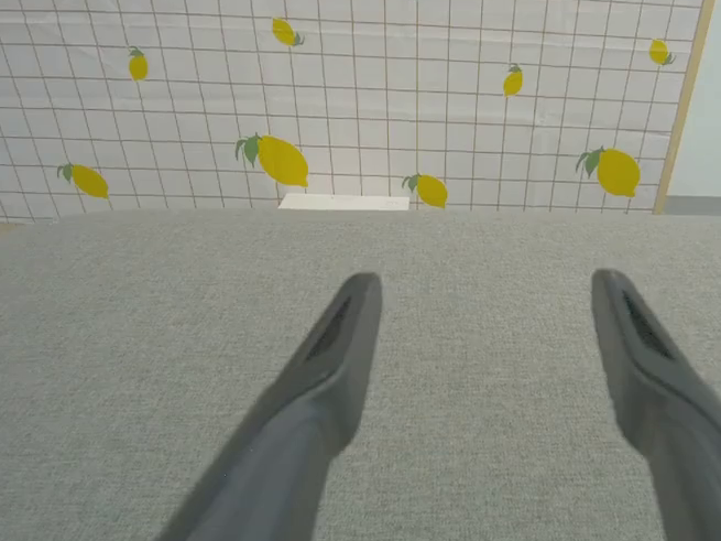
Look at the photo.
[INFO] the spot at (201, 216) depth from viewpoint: 46.7 cm
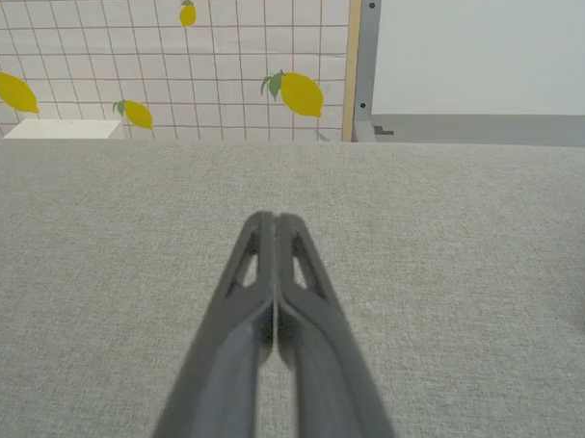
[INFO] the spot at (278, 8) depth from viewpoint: 80.8 cm
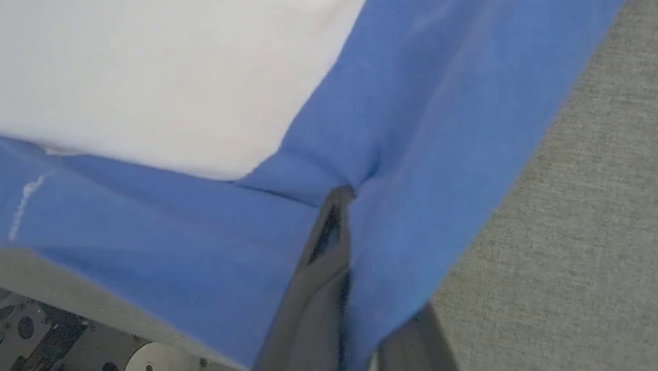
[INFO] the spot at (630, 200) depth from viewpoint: 12.4 cm
